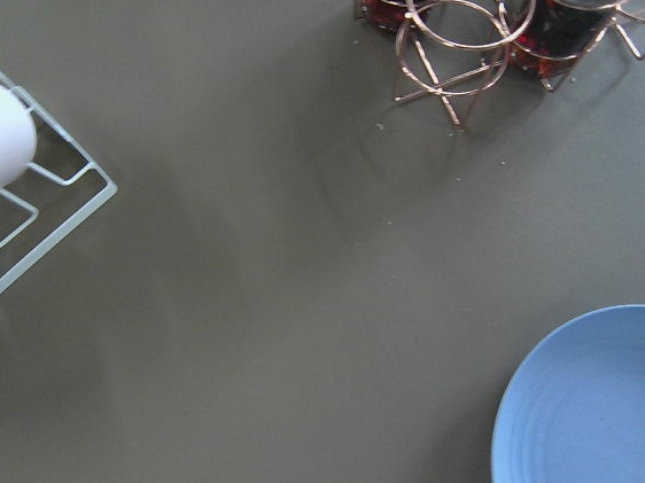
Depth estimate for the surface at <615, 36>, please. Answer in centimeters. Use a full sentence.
Judging by eye, the surface at <615, 36> is 47.3 cm from the camera.
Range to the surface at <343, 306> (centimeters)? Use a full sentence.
The range from the camera to the surface at <343, 306> is 41.3 cm.
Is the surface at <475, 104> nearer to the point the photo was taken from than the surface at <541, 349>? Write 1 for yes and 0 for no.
0
